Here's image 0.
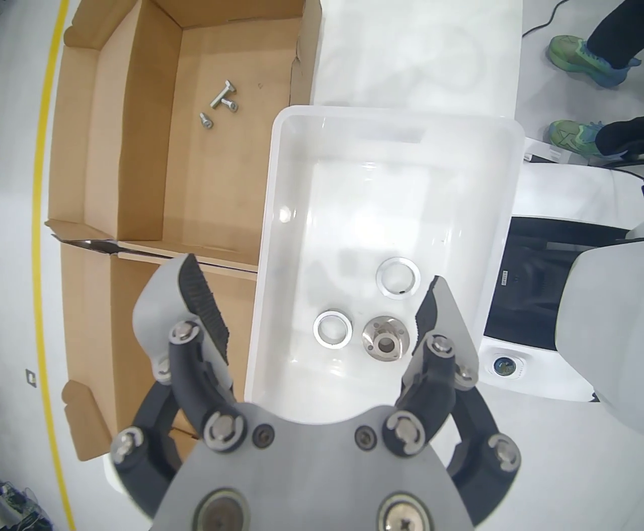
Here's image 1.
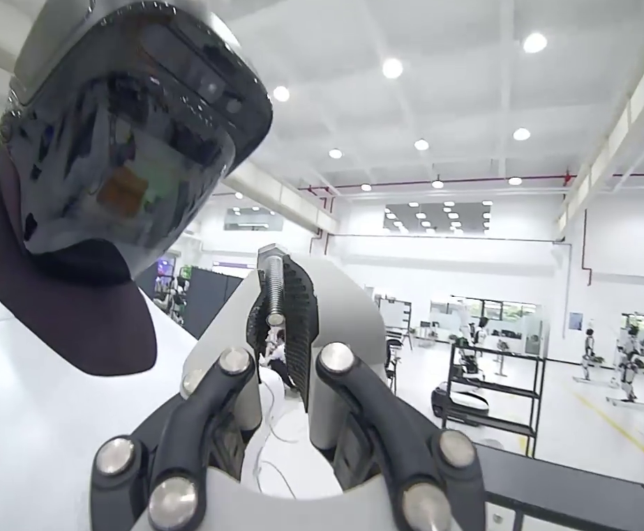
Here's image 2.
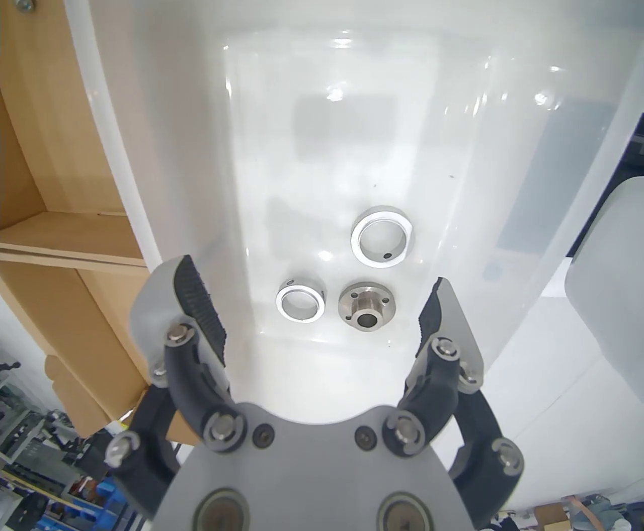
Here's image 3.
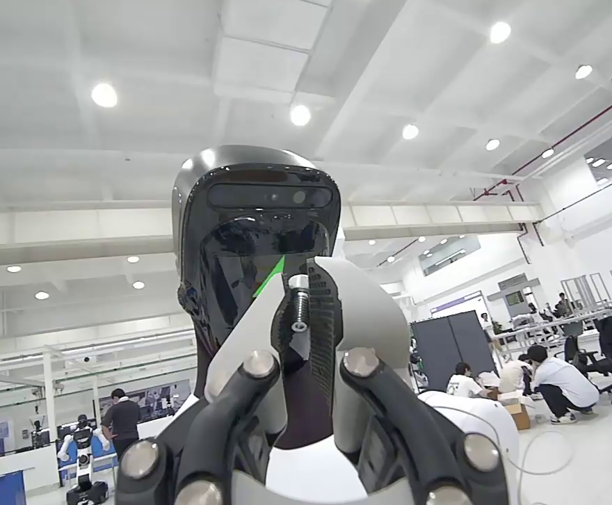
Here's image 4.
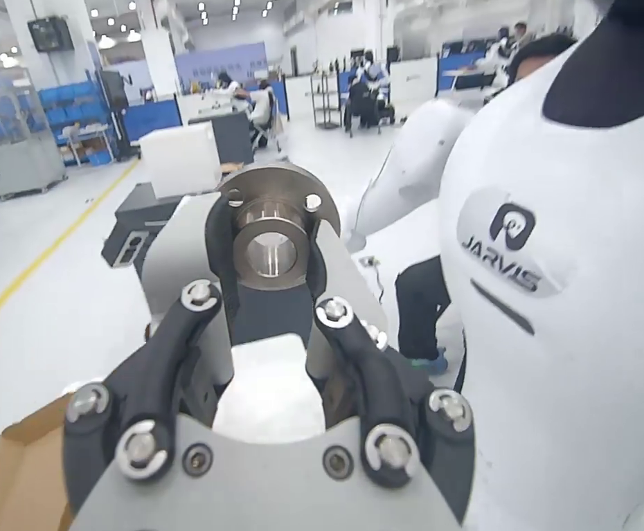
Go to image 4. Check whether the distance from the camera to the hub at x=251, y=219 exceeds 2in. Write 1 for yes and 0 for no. 1
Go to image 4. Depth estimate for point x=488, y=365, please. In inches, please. Approximately 14.1in.
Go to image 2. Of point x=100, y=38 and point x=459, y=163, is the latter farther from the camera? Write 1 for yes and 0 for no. 1
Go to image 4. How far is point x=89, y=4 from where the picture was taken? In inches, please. Approximately 208.5in.
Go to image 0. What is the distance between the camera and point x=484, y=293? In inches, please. Approximately 7.2in.
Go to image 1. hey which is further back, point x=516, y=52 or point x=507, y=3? Point x=516, y=52.
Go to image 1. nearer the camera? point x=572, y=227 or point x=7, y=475 Point x=7, y=475.
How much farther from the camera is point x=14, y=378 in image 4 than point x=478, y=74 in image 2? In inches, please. 57.7in.
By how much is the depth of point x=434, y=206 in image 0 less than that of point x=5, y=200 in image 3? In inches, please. 180.9in.
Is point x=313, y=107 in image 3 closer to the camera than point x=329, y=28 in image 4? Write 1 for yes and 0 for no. 1
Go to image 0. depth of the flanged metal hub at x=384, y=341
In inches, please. Approximately 11.2in.
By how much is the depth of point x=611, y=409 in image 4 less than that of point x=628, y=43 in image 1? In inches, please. 136.7in.
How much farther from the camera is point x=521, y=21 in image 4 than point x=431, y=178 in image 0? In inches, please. 236.2in.
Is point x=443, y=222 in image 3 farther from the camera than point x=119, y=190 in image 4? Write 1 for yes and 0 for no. 1
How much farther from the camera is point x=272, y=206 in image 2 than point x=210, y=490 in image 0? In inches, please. 6.0in.
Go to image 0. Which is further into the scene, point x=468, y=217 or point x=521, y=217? Point x=521, y=217.
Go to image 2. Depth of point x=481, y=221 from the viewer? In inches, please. Approximately 7.3in.
